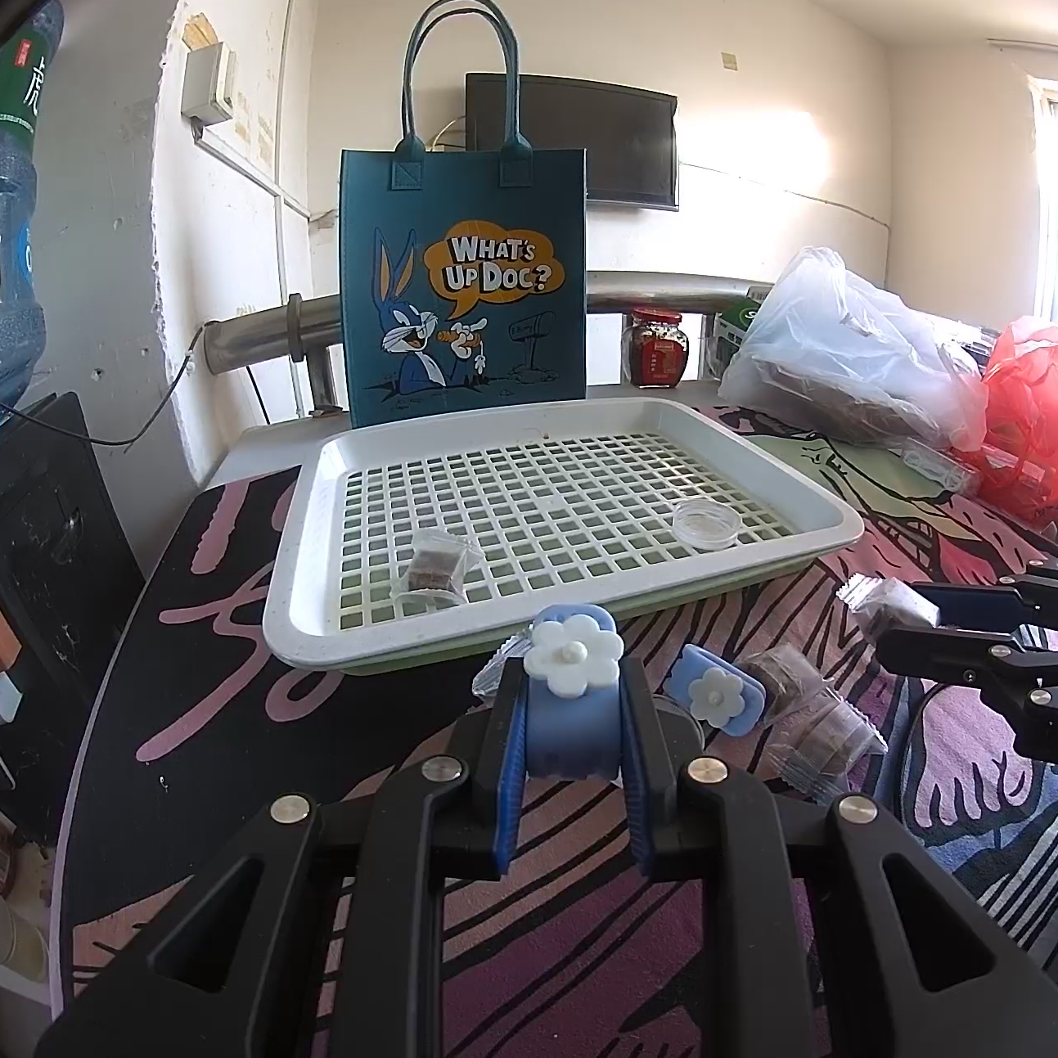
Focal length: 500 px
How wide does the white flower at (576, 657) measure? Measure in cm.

2.3 cm

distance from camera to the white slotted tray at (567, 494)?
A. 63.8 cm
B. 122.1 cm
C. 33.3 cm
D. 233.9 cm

C

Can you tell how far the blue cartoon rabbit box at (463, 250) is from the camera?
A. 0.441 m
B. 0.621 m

A

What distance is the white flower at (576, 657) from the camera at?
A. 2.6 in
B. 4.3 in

B

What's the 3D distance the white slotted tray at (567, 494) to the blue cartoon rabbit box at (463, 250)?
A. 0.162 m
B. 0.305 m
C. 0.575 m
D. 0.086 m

B

